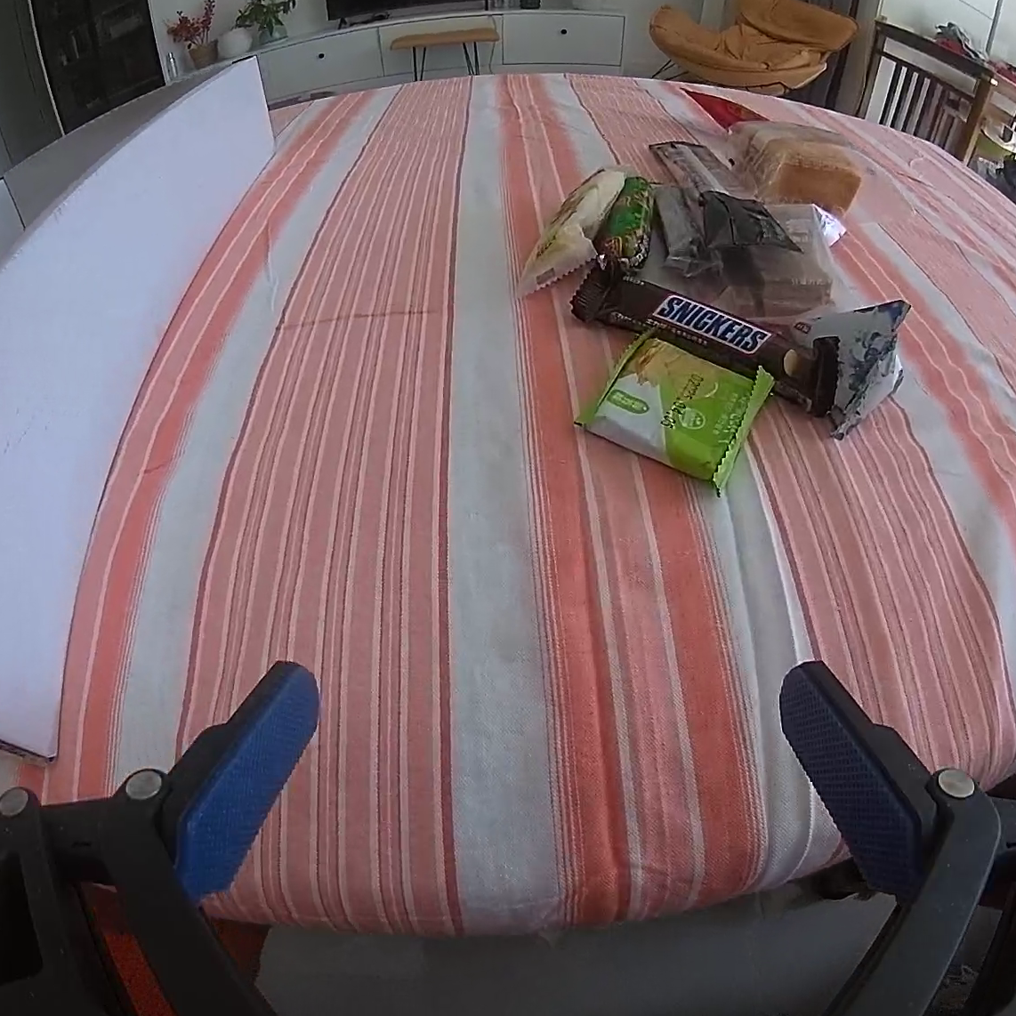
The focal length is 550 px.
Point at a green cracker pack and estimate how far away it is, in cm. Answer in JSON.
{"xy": [673, 407], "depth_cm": 18.8}
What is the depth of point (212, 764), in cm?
6.8
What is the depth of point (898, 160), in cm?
43.0
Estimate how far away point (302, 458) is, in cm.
18.5
